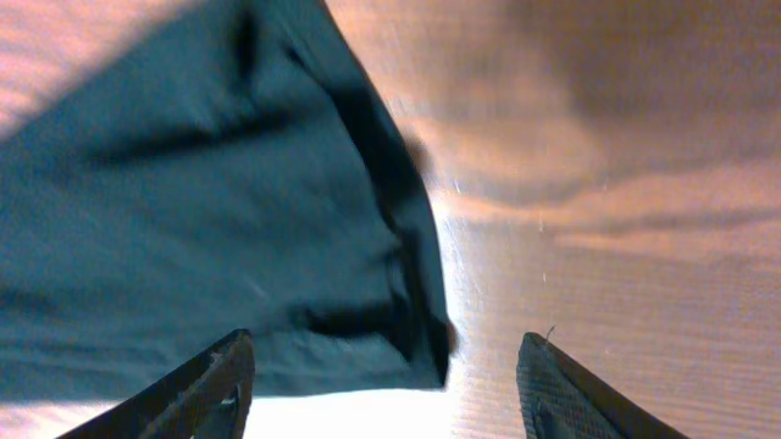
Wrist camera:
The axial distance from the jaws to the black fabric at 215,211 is 10 centimetres.
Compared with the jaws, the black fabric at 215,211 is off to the left.
